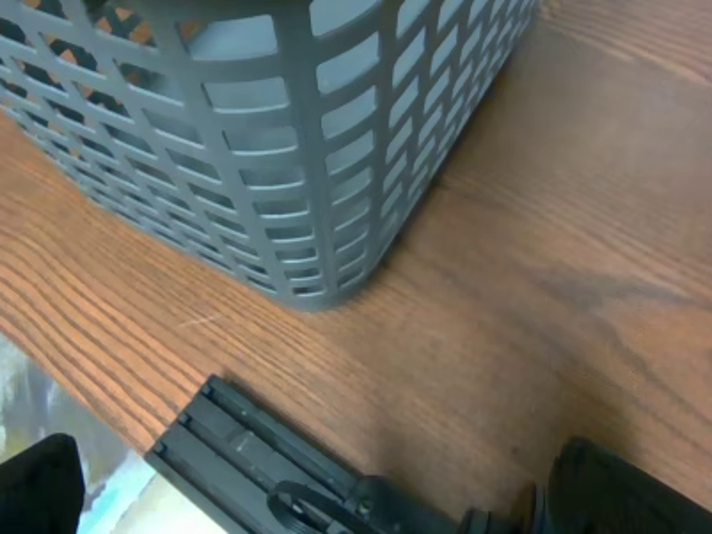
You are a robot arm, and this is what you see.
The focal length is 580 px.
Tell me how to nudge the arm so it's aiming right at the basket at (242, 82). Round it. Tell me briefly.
That's 2cm left and 4cm up.

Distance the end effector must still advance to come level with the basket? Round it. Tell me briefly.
11cm in the pointing direction.

